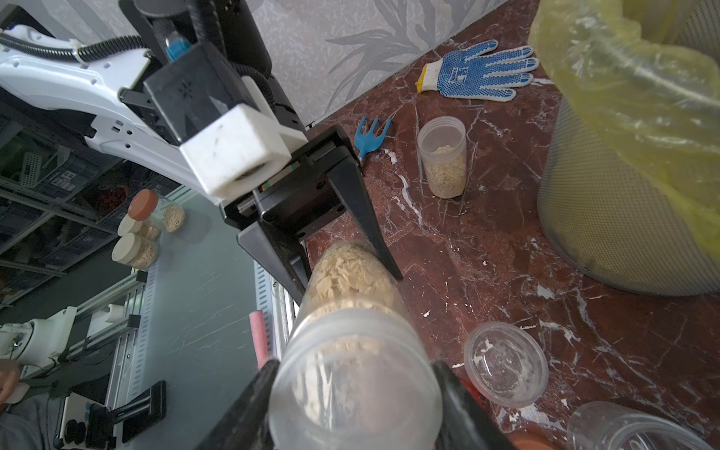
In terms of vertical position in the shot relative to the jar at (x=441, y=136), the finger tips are further down.
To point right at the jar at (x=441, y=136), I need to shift 0.127 m right and 0.033 m up.
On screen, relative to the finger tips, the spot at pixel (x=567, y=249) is higher.
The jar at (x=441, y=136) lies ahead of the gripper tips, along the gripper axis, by 0.323 m.
